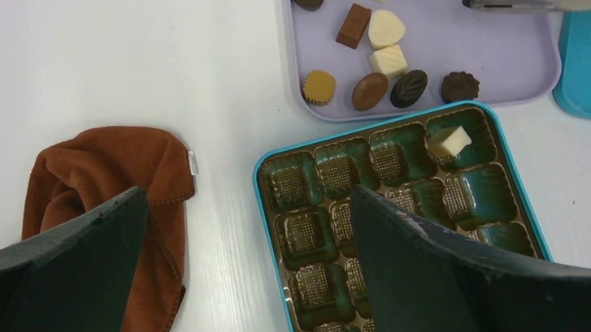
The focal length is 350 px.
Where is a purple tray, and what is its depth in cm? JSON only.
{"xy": [498, 46], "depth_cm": 30.9}
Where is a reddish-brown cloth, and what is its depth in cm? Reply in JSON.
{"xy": [115, 158], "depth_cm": 32.9}
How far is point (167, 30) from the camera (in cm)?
35.4
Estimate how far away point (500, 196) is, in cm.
25.1
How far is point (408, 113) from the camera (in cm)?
30.3
